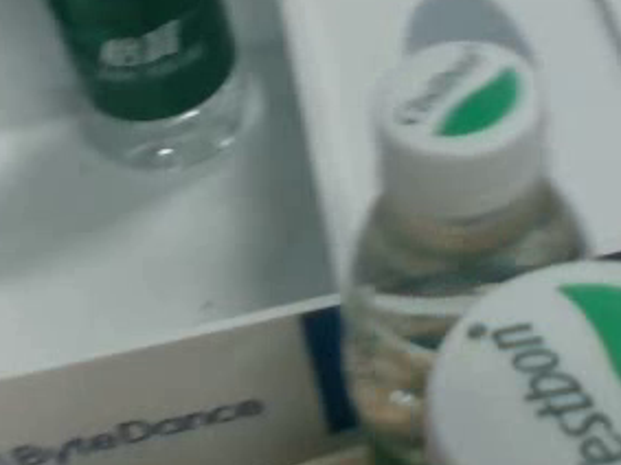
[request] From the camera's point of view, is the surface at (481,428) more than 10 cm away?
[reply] Yes
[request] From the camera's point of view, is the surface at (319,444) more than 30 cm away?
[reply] Yes
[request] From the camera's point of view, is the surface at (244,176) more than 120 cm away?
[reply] No
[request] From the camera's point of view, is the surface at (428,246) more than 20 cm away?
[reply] Yes
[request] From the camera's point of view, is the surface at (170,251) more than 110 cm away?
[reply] No
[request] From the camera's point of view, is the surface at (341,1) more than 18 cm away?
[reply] Yes
